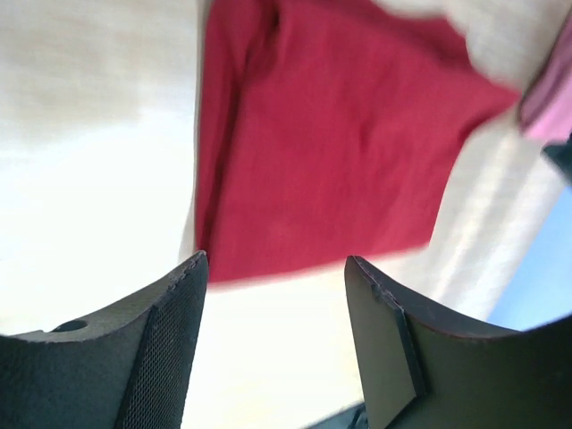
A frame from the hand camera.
> Which is nearer in depth, the point at (x=370, y=284) or the point at (x=501, y=55)?
the point at (x=370, y=284)
> closer to camera: the point at (x=450, y=183) or the point at (x=508, y=14)?
the point at (x=508, y=14)
> how far away is the point at (x=344, y=22) from the camera in this shot
around 229 mm
> Quick one: depth of the point at (x=543, y=151)?
around 331 mm
> the depth at the point at (x=195, y=52)?
around 208 mm
> Say how far the point at (x=508, y=14) is from the point at (x=344, y=22).
around 213 mm
